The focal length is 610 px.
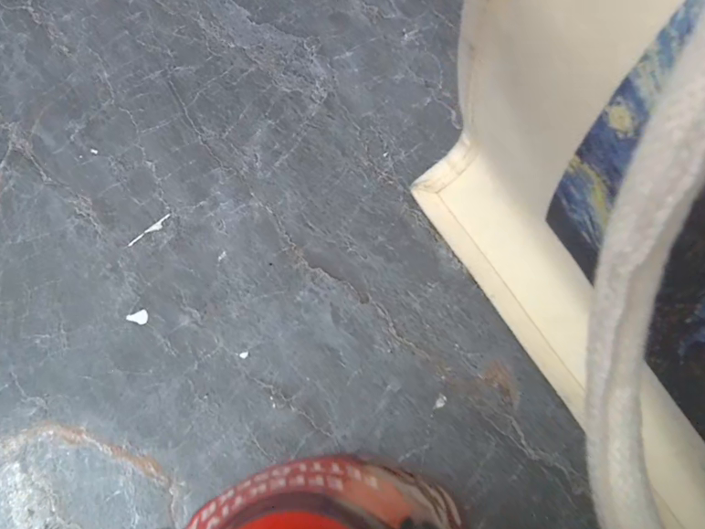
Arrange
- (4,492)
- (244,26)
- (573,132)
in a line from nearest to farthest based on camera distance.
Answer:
(573,132)
(4,492)
(244,26)

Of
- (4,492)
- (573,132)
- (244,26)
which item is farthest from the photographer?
(244,26)

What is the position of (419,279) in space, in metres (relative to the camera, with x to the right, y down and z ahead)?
(0.031, 0.005, 0.310)

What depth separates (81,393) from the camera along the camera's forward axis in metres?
0.284

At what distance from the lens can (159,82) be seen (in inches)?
13.69

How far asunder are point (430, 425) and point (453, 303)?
2.16 inches

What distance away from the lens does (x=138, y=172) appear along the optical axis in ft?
1.069

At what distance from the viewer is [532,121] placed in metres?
0.215

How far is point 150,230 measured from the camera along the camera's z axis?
31.4 centimetres

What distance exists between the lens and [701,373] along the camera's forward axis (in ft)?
0.653

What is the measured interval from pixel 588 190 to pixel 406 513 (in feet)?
0.452

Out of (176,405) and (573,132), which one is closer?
(573,132)

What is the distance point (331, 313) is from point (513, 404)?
91mm

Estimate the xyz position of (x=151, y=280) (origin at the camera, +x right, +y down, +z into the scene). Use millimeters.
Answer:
(-104, 7, 305)

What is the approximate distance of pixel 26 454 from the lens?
273 millimetres

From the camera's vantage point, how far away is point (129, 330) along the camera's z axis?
11.62 inches

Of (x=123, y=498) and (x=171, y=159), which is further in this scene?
(x=171, y=159)

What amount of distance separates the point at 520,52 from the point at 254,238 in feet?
0.536

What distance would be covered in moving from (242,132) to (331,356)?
0.128 metres

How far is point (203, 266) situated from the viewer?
308 millimetres

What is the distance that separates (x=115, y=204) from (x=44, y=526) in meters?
0.147

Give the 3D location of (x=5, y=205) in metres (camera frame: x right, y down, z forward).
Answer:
(-0.191, -0.030, 0.316)

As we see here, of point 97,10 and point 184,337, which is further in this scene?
point 97,10
